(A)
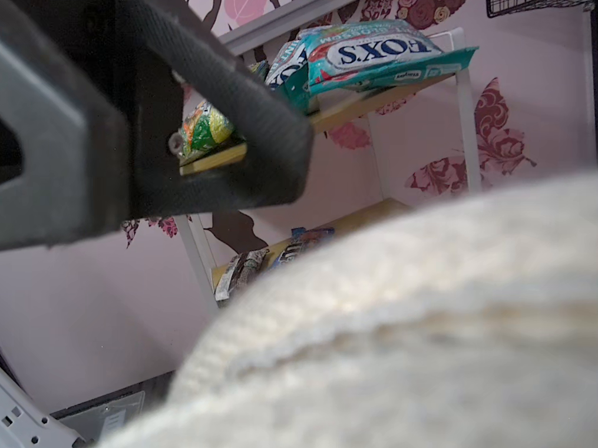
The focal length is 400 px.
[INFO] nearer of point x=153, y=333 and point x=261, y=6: Point x=261, y=6.
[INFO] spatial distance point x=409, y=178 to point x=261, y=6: 32 centimeters.
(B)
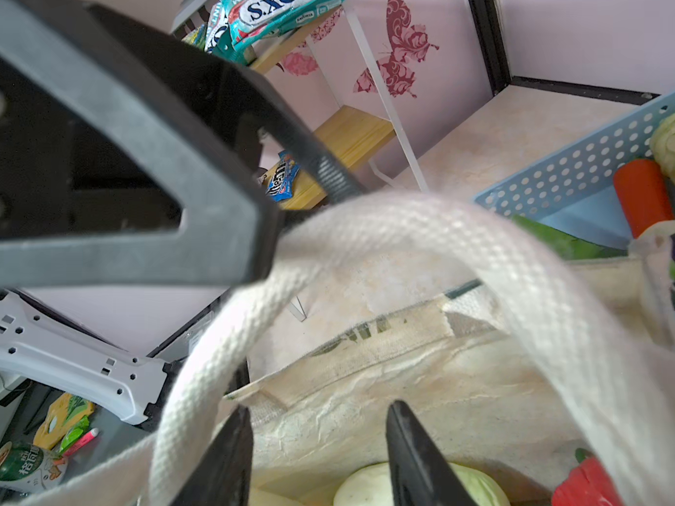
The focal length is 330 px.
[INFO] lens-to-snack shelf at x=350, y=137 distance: 52 centimeters.
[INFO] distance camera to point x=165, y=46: 10 centimeters.
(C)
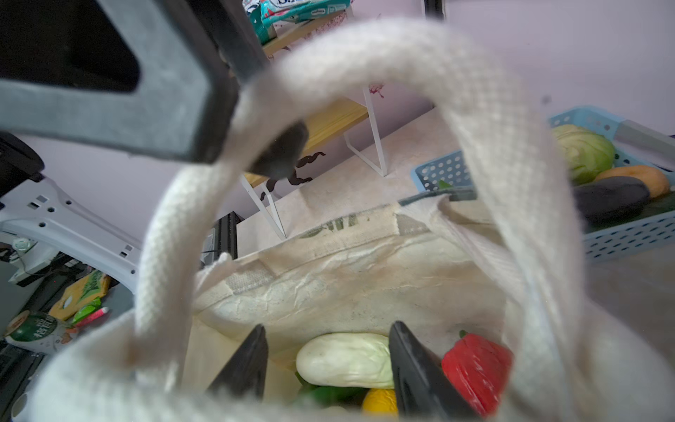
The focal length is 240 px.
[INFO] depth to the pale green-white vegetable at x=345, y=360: 25 centimeters.
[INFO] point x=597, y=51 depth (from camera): 39 centimeters.
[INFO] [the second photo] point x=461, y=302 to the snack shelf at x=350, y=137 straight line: 42 centimeters.
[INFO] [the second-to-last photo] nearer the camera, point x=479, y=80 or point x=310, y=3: Point x=310, y=3.
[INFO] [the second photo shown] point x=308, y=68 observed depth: 58 centimeters.
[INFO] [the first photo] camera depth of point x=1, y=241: 6 centimeters.
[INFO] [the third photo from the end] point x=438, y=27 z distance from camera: 62 centimeters.
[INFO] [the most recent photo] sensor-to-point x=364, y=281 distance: 22 centimeters.
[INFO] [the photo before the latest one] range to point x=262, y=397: 19 centimeters.
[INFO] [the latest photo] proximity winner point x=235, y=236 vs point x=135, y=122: Point x=135, y=122.
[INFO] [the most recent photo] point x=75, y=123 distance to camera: 5 centimeters.
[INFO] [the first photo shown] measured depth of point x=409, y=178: 67 centimeters.
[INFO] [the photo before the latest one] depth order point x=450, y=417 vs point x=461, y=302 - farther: Point x=450, y=417.
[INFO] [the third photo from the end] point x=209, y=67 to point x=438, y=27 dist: 60 centimeters.
